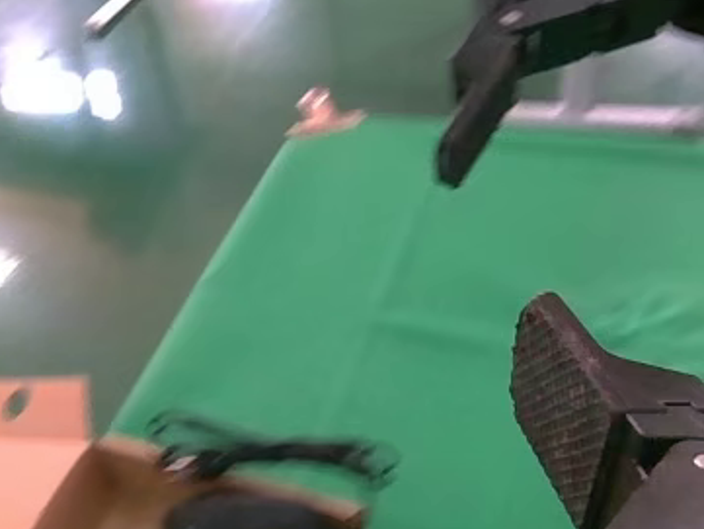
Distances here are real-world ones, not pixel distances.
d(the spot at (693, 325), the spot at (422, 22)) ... 6.6 feet.
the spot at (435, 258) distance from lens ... 2.3 feet.
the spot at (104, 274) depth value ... 5.8 feet.
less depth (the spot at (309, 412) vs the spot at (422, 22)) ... The spot at (309, 412).
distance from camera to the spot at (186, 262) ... 5.9 feet.
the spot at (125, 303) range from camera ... 5.6 feet.
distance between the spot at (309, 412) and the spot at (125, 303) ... 3.9 feet.
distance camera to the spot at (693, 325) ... 2.1 feet.
